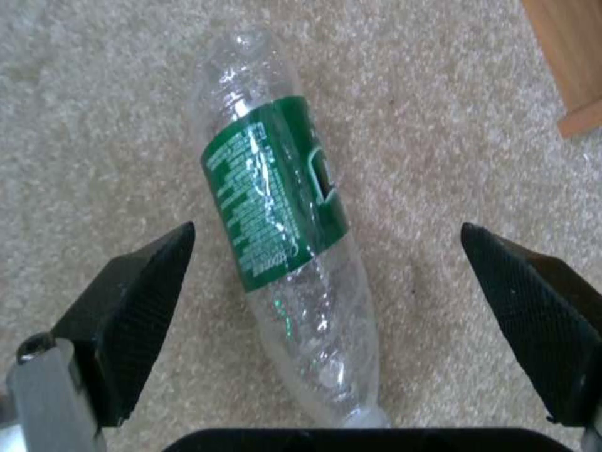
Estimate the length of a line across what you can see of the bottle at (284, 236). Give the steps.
Actual span: about 5.2 cm
Edge pixels: (234, 254), (344, 216)
Span in pixels = sqrt((344 - 234)^2 + (254 - 216)^2) = 116 px
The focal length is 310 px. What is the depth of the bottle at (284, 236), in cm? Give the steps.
Distance from the camera = focal length * actual span / span in pixels = 310 * 5.2 / 116 = 13.9 cm
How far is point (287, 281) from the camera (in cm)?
13.1
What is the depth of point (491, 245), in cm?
10.3
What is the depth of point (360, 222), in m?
0.195
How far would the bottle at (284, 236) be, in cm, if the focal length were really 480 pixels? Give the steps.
Distance from the camera = focal length * actual span / span in pixels = 480 * 5.2 / 116 = 21.5 cm
